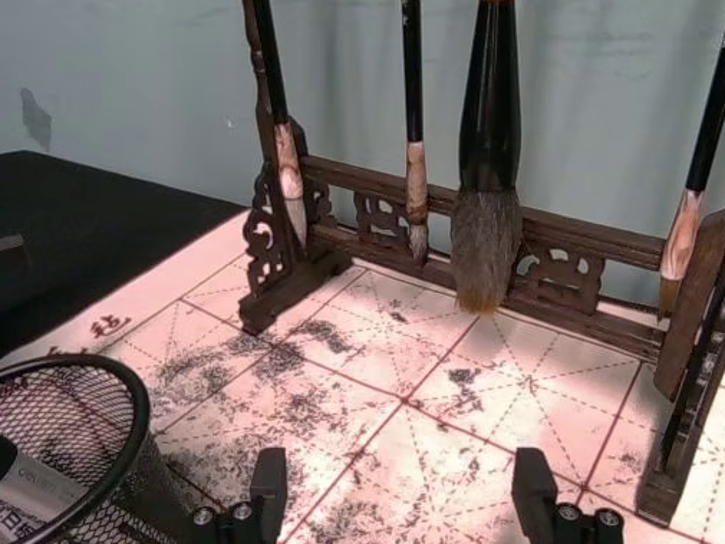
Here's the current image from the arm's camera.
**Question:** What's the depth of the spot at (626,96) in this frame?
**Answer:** 31.6 cm

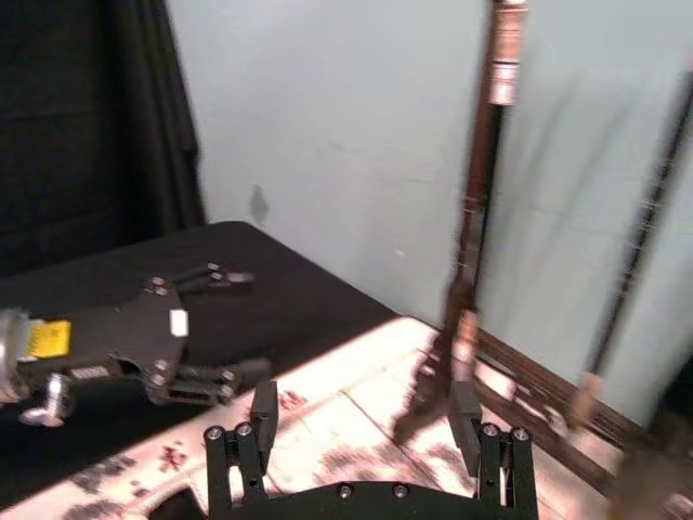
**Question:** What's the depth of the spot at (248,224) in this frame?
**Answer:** 78.6 cm

